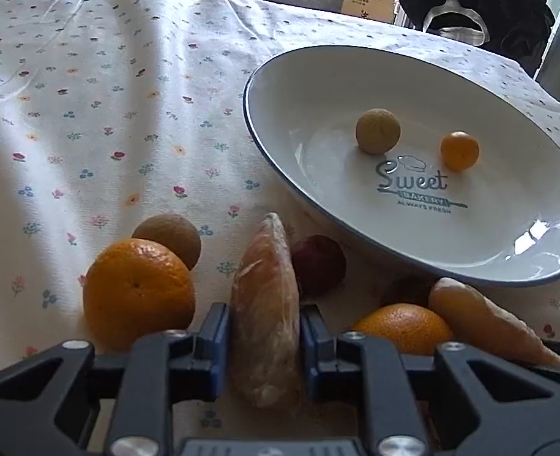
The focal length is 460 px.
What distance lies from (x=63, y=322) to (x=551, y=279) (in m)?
0.190

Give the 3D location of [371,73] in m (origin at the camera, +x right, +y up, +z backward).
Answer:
(0.062, 0.103, -0.290)

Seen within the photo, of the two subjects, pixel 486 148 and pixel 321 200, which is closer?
pixel 321 200

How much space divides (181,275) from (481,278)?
4.29 inches

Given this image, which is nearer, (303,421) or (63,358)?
(63,358)

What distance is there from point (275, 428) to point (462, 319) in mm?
71

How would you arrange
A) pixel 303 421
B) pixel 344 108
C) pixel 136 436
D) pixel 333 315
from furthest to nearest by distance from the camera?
pixel 344 108 → pixel 333 315 → pixel 303 421 → pixel 136 436

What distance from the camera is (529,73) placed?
1.102 m

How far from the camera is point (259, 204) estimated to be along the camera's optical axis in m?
0.219

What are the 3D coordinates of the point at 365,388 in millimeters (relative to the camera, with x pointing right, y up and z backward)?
(16, -30, -79)

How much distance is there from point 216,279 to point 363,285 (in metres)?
0.062

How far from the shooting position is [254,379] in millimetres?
116

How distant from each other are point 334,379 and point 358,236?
76mm

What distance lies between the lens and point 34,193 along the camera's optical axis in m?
0.180

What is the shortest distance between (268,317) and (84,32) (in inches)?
12.64

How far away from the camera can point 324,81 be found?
27.2 cm

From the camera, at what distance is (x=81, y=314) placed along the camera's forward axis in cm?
15.0

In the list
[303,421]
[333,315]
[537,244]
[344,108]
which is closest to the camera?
[303,421]

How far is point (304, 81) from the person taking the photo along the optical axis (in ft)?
0.864

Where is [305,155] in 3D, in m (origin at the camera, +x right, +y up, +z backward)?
(0.014, 0.039, -0.240)

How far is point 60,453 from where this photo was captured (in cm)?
5.5

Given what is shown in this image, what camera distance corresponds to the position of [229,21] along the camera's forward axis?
38.6 centimetres

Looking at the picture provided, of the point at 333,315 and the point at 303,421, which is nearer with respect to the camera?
the point at 303,421
